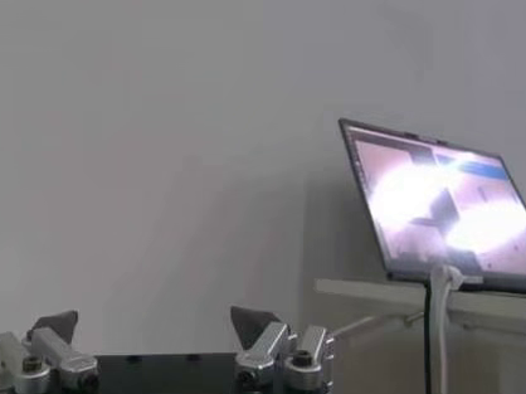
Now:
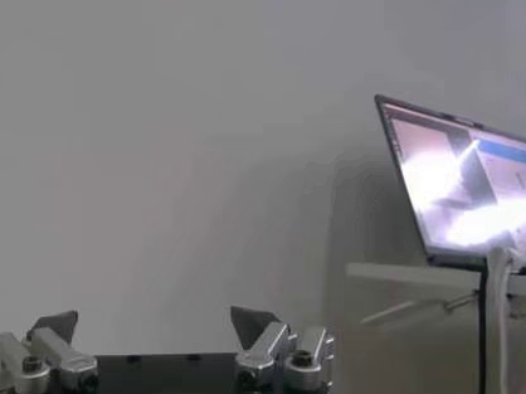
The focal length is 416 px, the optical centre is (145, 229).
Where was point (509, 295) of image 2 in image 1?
[449, 311]
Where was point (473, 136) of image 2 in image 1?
[436, 153]
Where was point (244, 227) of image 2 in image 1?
[219, 247]
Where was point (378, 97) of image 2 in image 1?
[342, 121]
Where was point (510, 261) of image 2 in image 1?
[450, 279]
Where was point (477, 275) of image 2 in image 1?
[424, 292]
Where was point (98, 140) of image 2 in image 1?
[76, 171]
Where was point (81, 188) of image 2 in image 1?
[60, 216]
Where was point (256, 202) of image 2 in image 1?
[229, 223]
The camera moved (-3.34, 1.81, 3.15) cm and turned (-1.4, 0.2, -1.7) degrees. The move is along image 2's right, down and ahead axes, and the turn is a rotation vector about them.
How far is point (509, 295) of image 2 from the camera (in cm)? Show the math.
Same point in image 1: (449, 311)
Lens distortion: small
With the camera's turn undone = (449, 311) rotated by (1.4, -0.2, 1.7) degrees = (443, 309)
Disparity in x = 443 - 509 = -66 px
Pixels from centre = 443 - 145 = 298 px
Depth = (focal length · move right - pixels from centre · move ahead) / disparity = (416 · (-3.34) - 298 · 3.15) / (-66) = (-1389.44 - 938.7) / (-66) = -2328.14 / (-66) = 35.3 cm
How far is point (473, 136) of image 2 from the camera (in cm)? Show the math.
Same point in image 1: (436, 153)
Lens distortion: too large to triangulate
Depth ≈ 63.8 cm
